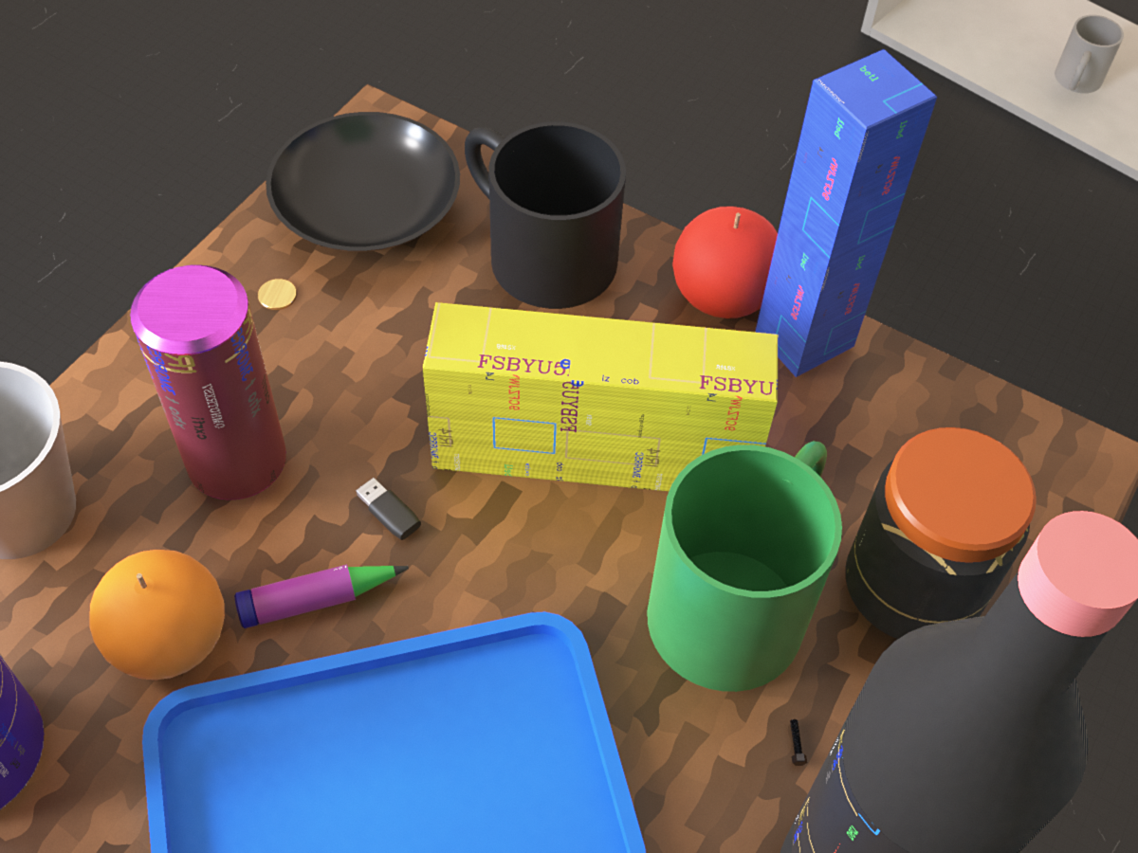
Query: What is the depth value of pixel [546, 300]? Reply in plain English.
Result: By my estimate, pixel [546, 300] is 79.3 cm from the camera.
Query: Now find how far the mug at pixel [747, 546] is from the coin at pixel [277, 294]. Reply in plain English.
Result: distance from the coin at pixel [277, 294] to the mug at pixel [747, 546] is roughly 31.4 cm
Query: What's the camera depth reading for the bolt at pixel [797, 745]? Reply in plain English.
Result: In this image, the depth of the bolt at pixel [797, 745] is roughly 64.5 cm.
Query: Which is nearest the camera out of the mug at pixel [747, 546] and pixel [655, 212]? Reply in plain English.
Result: In this photo, of the mug at pixel [747, 546] and pixel [655, 212], the one closer to the camera is the mug at pixel [747, 546].
